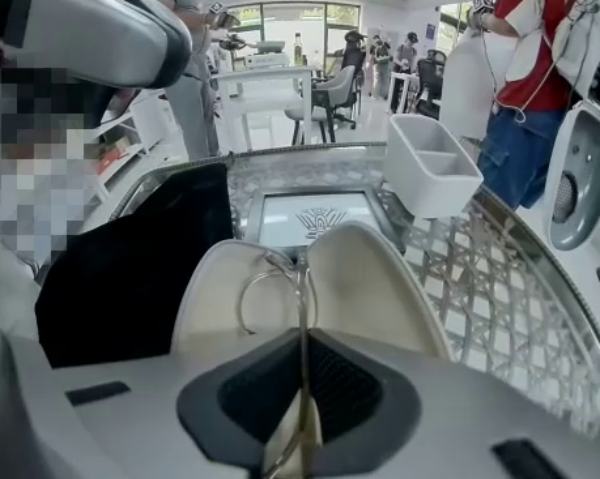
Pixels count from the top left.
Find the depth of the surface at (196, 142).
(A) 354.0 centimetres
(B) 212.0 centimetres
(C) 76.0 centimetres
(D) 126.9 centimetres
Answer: (D)
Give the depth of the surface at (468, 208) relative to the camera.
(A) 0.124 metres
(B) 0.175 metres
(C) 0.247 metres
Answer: (C)
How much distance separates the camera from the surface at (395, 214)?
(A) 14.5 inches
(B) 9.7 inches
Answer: (B)
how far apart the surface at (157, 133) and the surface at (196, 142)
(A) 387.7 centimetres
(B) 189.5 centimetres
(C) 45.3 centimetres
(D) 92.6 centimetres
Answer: (B)
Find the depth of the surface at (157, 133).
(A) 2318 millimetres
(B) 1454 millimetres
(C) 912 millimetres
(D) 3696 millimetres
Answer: (A)
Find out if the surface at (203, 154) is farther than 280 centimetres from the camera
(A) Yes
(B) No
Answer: (B)
